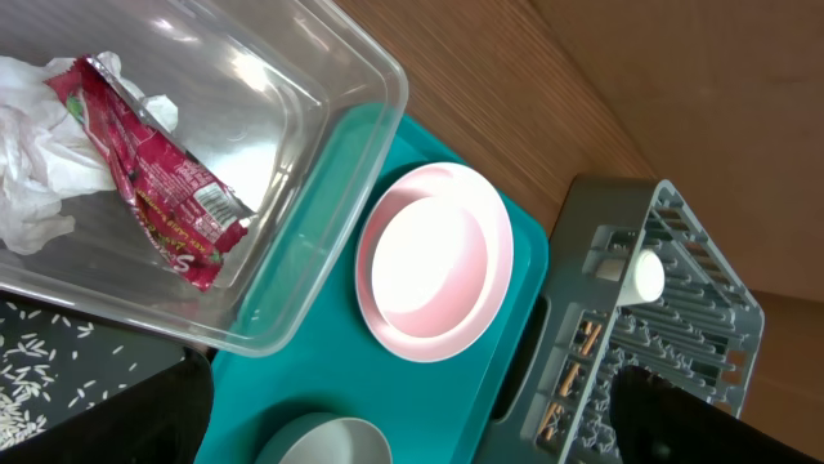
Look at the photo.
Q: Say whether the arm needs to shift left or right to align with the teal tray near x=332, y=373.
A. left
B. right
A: A.
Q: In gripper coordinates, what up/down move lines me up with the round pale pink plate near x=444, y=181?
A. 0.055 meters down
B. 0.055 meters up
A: A.
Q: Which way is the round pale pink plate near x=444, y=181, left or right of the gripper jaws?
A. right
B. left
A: A.
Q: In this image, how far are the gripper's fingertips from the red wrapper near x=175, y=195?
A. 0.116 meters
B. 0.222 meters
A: B.
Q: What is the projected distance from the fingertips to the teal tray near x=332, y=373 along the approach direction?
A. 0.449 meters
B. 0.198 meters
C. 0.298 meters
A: B.
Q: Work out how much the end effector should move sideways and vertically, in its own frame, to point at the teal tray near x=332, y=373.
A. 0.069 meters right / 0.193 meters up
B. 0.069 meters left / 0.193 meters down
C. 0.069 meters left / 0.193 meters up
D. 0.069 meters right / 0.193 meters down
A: B.
